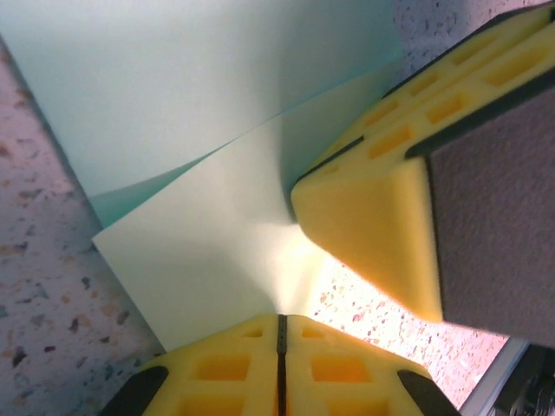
distance camera the spot at [255, 185]
No need to be exact.

3 inches

Report the depth value at the spot at [174, 191]. No need to be exact.

3 inches

Give me the depth of the spot at [225, 220]. No need to be exact.

3 inches

Estimate how far the spot at [40, 367] lies from the spot at [255, 185] in the physical scene. No need to be exact.

2 inches

Please report the distance between the lens and the spot at [62, 24]. No need to be exact.

2 inches

Give me the range from the camera to the spot at [38, 94]. No need to be exact.

2 inches

